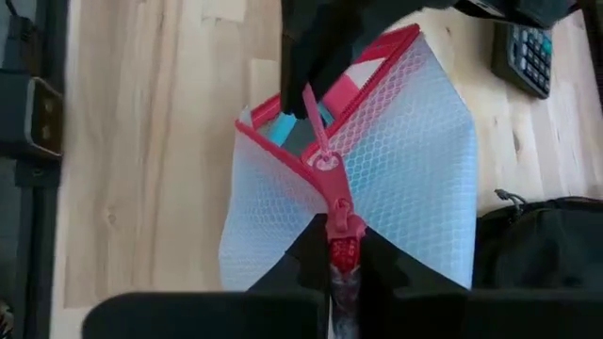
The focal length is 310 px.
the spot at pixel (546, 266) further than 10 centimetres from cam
Yes
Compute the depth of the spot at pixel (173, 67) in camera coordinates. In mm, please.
265 millimetres
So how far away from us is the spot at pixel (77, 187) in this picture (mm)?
227 millimetres
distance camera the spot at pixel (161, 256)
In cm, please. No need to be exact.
24 centimetres
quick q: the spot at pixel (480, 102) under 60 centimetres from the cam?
Yes
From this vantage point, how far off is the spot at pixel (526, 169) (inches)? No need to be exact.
16 inches
